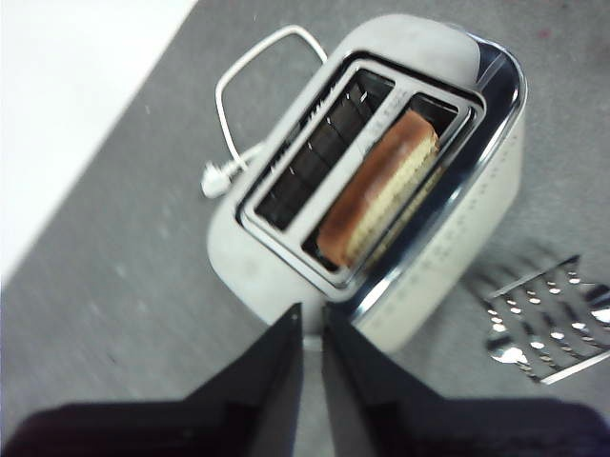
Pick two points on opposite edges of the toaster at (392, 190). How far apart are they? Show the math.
Real size: about 21.0 cm
Edge pixels: (285, 113), (477, 251)
Size in the image = sqrt((477 - 285)^2 + (251 - 113)^2) = 236 px
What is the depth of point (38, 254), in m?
0.695
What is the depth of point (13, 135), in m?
0.607
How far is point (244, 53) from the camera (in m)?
0.635
